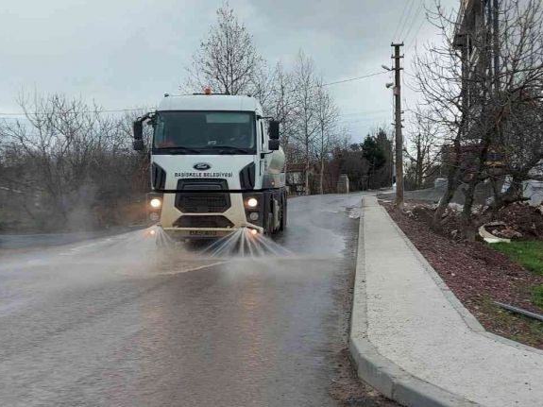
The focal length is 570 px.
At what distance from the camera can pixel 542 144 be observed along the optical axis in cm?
1354

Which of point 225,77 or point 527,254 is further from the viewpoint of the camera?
point 225,77

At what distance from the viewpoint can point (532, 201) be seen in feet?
70.4

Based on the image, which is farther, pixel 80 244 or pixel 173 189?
pixel 80 244

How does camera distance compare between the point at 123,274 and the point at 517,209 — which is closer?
the point at 123,274

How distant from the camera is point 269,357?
222 inches

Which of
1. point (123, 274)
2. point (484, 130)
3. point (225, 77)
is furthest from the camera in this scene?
point (225, 77)

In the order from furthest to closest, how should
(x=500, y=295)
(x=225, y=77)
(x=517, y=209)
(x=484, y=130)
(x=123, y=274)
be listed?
(x=225, y=77), (x=517, y=209), (x=484, y=130), (x=123, y=274), (x=500, y=295)

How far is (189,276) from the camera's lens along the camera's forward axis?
33.3 ft

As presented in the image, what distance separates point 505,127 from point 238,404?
11.4m

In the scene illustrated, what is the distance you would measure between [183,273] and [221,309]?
9.65ft

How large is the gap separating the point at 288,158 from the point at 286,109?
839 cm

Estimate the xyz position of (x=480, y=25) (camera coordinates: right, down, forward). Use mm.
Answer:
(5536, -4735, 15028)

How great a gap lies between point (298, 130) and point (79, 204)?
36131 millimetres

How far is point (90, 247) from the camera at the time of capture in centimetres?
1428

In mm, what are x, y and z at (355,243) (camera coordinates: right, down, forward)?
(2257, 1065, 15289)

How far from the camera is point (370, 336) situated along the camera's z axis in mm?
5686

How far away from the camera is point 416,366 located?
4.72 m

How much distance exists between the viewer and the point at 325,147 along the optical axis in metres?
60.6

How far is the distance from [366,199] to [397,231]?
2276 cm

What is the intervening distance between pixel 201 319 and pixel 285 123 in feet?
135

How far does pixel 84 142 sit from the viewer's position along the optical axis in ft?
73.9

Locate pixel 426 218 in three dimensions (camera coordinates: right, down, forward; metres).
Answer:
(6.25, 0.61, 22.91)
